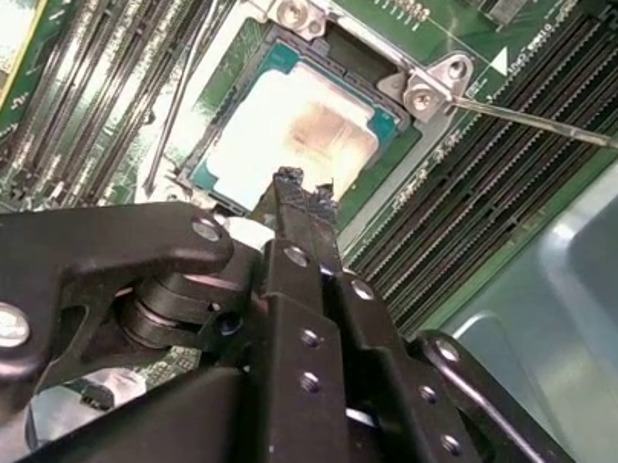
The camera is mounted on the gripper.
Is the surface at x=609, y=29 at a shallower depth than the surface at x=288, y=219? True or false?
False
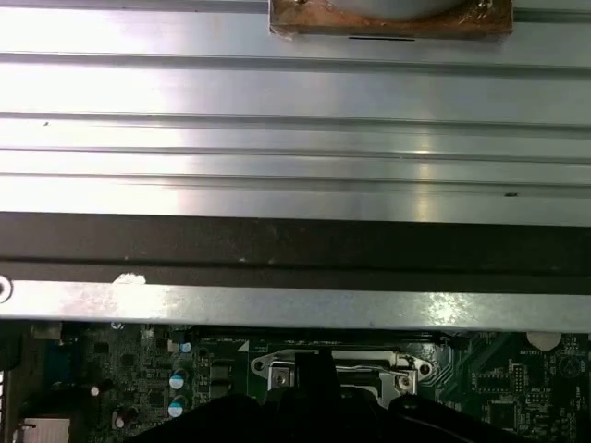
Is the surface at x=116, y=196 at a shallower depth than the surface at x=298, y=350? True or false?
False
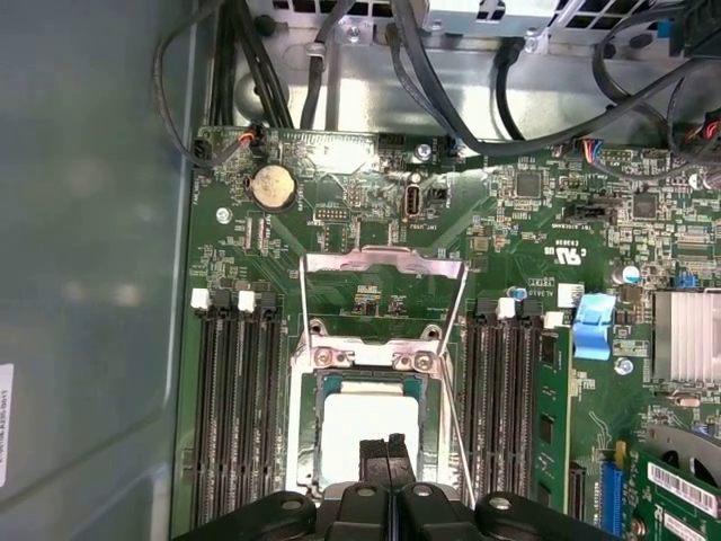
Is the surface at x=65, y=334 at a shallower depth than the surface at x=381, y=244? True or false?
True
